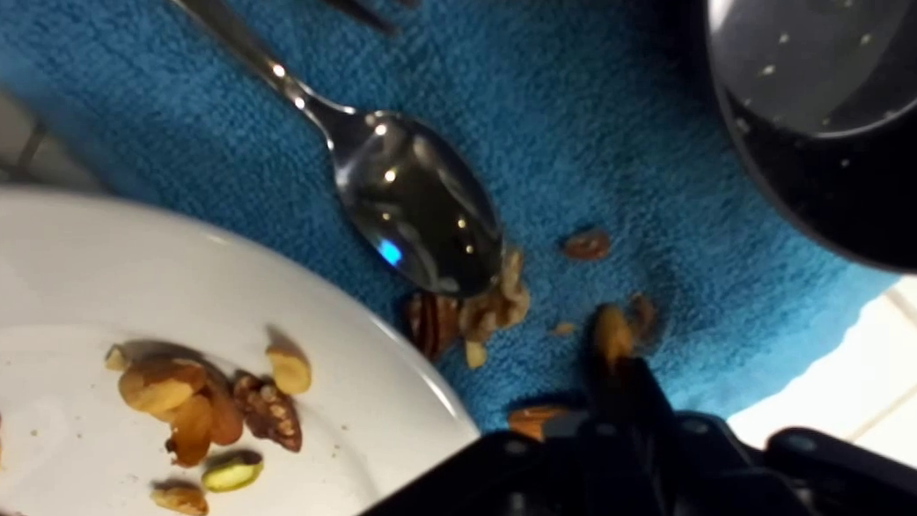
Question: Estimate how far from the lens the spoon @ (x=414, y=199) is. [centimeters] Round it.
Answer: ~15 centimeters

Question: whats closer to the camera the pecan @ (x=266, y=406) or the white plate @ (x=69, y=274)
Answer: The white plate

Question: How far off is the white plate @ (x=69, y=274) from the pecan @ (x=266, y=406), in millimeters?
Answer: ~52 millimeters

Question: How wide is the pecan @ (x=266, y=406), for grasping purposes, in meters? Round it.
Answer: ~0.02 meters

